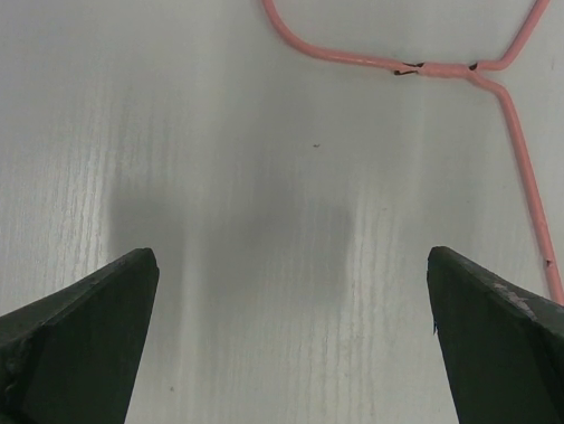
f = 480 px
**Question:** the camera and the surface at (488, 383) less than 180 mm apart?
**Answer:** yes

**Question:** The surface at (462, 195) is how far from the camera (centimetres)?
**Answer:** 19.5 cm

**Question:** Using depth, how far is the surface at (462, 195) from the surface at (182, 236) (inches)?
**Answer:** 4.4 in

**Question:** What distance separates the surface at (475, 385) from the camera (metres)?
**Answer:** 0.110 m

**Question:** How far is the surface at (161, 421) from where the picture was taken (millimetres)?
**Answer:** 185 mm

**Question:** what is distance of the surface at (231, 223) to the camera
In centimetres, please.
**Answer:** 18.2 cm

